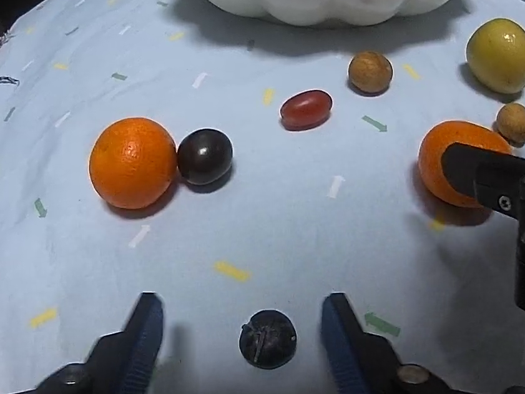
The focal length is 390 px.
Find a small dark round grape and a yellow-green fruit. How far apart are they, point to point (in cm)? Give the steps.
Small dark round grape: pixel (206, 149), depth: about 17.9 cm
Yellow-green fruit: pixel (500, 54), depth: about 17.6 cm
Difference across the image: about 17.9 cm
Depth difference = 17.9 - 17.6 = 0.3 cm
Total distance = sqrt(difference across the image^2 + depth difference^2) = sqrt(17.9^2 + 0.3^2) = 17.9 cm
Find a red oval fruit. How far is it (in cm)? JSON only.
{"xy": [306, 110], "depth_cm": 19.8}
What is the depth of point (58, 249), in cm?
18.1
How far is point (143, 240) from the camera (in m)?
0.178
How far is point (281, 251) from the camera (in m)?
0.165
